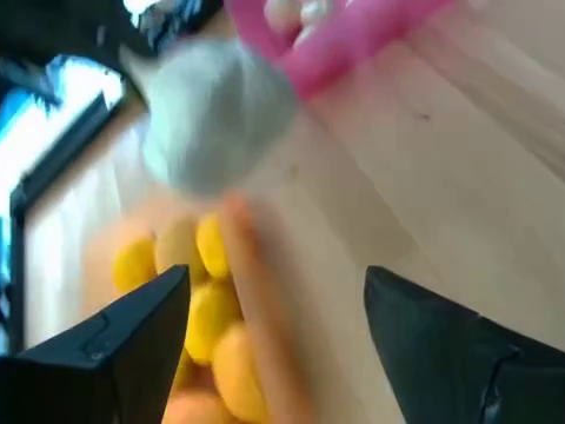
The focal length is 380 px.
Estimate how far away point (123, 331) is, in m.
0.066
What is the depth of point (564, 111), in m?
0.248
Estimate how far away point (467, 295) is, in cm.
24.7
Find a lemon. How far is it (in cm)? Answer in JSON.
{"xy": [214, 307], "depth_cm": 31.0}
